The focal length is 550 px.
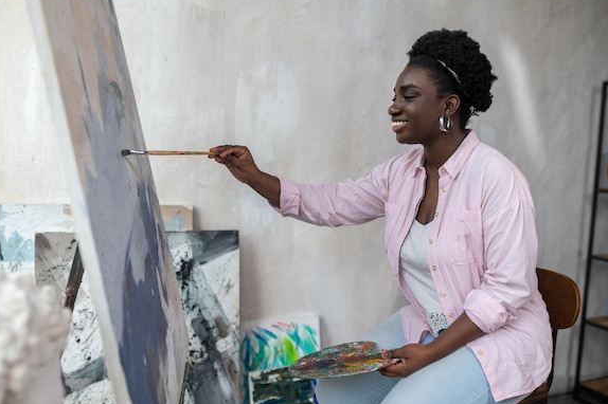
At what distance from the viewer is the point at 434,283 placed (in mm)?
1570

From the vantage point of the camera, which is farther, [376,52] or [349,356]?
[376,52]

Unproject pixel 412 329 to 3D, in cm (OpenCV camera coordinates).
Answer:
(33, 39, 169)

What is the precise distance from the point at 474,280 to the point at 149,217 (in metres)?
0.89

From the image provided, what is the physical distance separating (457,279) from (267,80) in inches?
40.6

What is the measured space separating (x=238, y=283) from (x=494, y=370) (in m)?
0.96

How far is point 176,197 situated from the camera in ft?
6.65

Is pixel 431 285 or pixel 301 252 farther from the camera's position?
pixel 301 252

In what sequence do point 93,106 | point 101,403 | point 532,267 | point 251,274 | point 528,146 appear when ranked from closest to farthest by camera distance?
point 93,106 < point 532,267 < point 101,403 < point 251,274 < point 528,146

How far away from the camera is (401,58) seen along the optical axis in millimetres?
2258

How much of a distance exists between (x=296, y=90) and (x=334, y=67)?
0.60 ft

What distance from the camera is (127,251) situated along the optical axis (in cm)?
93

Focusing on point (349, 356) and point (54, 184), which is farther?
point (54, 184)

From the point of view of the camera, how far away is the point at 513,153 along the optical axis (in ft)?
8.44

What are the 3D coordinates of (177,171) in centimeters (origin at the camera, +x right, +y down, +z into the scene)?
(-46, -11, 202)

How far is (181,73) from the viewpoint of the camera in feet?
6.47

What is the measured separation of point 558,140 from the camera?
270cm

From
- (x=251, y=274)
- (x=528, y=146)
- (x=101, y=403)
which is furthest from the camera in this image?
(x=528, y=146)

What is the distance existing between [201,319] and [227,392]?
0.91 ft

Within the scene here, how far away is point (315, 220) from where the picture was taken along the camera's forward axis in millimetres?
1842

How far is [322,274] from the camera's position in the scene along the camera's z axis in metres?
2.26

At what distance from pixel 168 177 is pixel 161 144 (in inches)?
4.8

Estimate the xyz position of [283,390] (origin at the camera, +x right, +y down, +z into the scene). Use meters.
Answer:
(-0.08, 0.72, 2.11)
